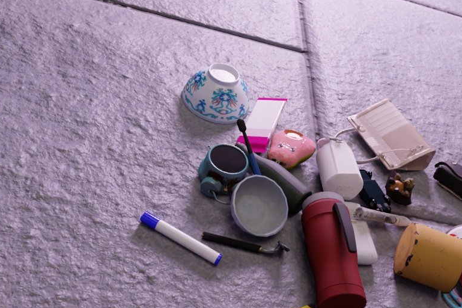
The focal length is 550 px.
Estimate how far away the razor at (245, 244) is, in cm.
90.6
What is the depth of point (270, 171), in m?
0.987
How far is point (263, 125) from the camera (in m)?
1.117
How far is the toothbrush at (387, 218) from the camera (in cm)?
103.9
